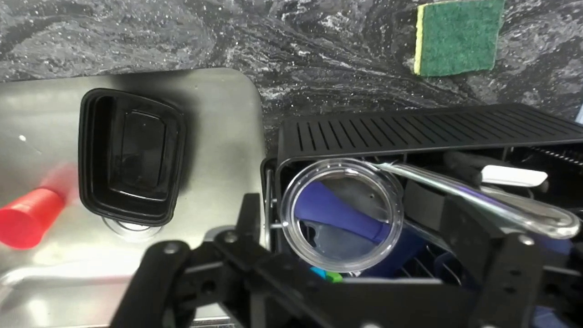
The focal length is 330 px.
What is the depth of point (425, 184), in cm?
21.9
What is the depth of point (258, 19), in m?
0.343
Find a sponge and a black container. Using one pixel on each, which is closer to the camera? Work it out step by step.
Sponge: pixel (458, 24), depth ≈ 33.5 cm
Black container: pixel (132, 126), depth ≈ 54.5 cm
Compare the depths: 33.5 < 54.5
Closer: sponge
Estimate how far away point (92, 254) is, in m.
0.657
